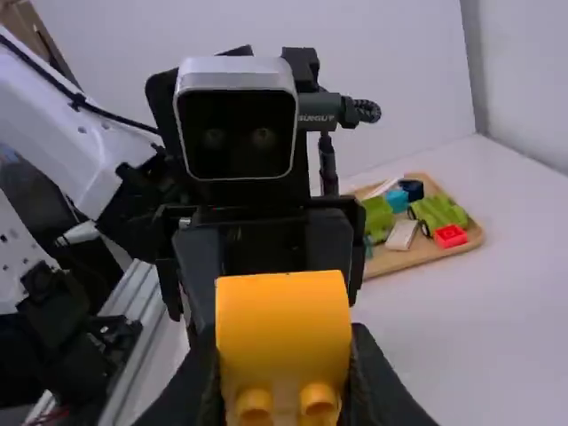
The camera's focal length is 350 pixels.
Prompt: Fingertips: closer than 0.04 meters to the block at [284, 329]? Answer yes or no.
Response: yes

